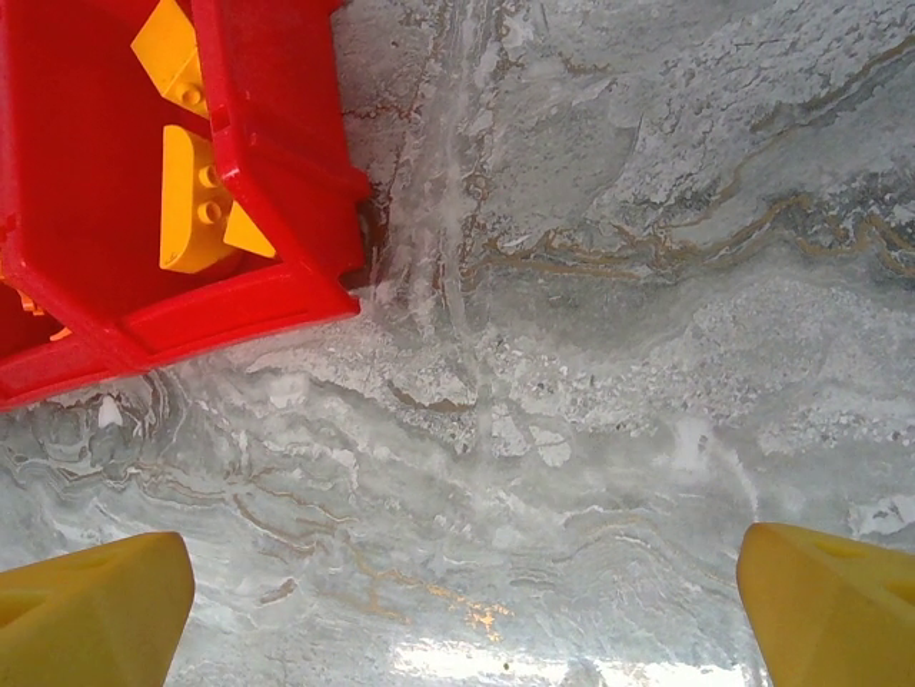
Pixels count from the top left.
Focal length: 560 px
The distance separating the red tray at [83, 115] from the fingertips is 0.249 meters.
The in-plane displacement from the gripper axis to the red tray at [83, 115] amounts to 0.158 meters to the left and 0.060 meters up.
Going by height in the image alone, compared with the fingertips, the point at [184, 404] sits higher.
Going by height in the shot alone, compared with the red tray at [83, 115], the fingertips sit lower.
